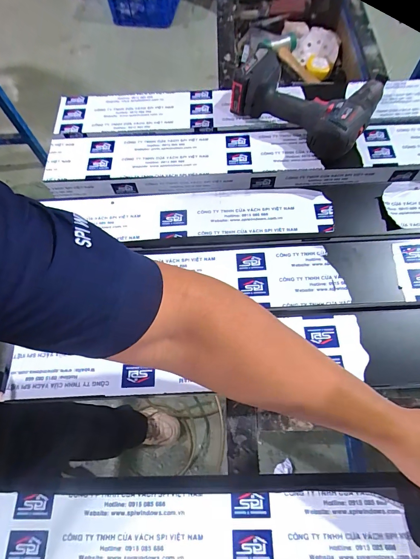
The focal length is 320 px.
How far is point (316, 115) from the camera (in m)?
0.520
